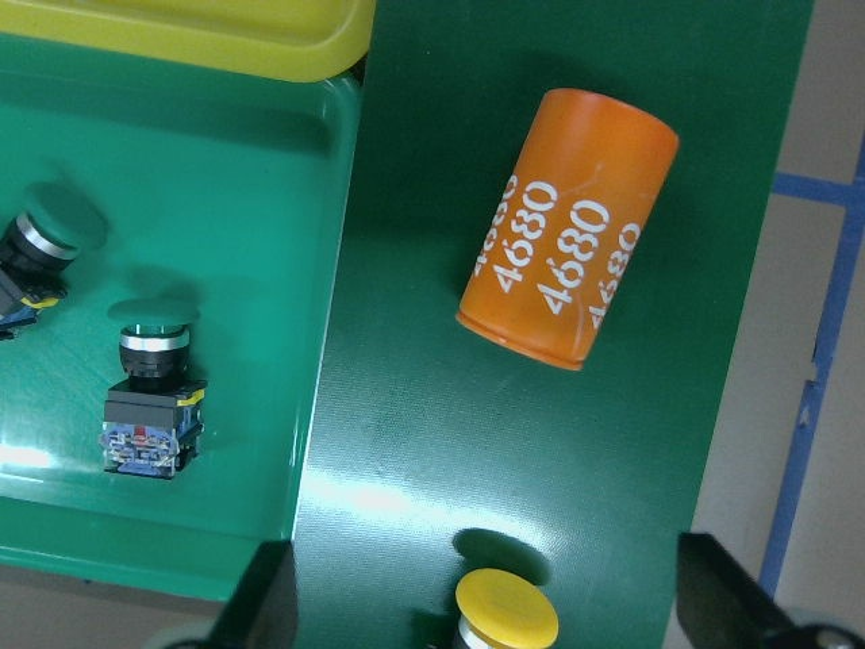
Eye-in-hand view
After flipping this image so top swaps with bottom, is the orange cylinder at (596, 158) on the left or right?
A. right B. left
A.
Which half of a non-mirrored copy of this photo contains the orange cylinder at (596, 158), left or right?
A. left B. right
B.
